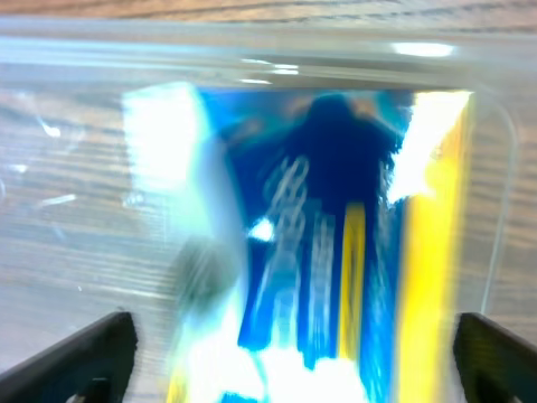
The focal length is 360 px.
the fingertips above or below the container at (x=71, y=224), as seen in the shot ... below
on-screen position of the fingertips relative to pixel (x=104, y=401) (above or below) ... above
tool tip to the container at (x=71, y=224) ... 16 centimeters
